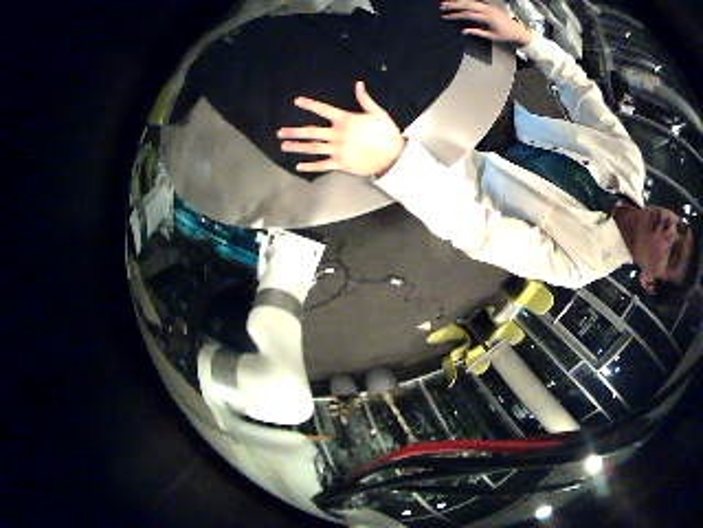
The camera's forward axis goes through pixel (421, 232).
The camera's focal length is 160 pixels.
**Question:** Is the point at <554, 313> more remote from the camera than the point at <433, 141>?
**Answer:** yes

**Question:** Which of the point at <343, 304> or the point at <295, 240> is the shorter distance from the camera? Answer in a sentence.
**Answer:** The closer one is the point at <295, 240>.

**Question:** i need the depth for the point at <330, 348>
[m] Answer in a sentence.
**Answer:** Its depth is about 1.52 meters.

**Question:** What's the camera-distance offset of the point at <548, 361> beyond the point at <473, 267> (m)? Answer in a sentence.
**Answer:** The point at <548, 361> is farther by 0.90 meters.

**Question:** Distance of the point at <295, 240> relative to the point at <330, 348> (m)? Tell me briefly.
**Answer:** About 1.98 meters, straight-line.

